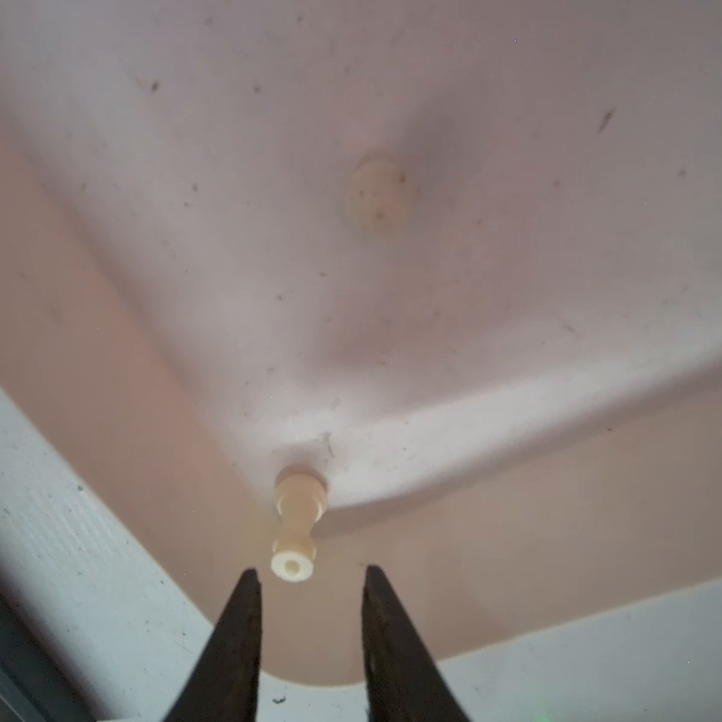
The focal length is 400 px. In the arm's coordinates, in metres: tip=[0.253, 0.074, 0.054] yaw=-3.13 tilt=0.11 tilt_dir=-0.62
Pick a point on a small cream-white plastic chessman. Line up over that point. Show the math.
Small cream-white plastic chessman: pixel (301, 494)
Spot straight below the gripper: (314, 473)
Error right in the image ≈ -0.003 m
Error up in the image ≈ -0.004 m
Image right, in the arm's axes = (cos(yaw), sin(yaw)) = (cos(-3.13), sin(-3.13)) = (-1.000, -0.012)
Image up, in the arm's axes = (-sin(yaw), cos(yaw)) = (0.012, -1.000)
Move = error right × image right + error up × image up = -0.003 × (-1.000, -0.012) + (-0.004) × (0.012, -1.000) = (0.003, 0.004) m
Goal = tip + move = (0.253, 0.074) + (0.003, 0.004) = (0.256, 0.078) m
Length of the move = √(0.003² + 0.004²) = 0.005 m
Lined up already (within 0.02 m)? 0.005 < 0.02, so yes
